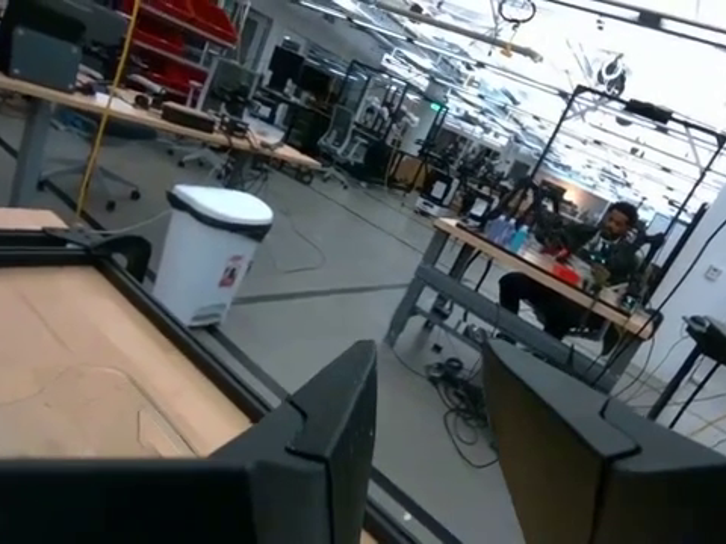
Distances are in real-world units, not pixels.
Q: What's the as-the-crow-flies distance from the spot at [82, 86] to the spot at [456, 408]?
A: 2.3 metres.
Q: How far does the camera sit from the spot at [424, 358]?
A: 2.9 metres.
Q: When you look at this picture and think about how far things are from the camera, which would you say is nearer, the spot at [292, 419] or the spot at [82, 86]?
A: The spot at [292, 419].
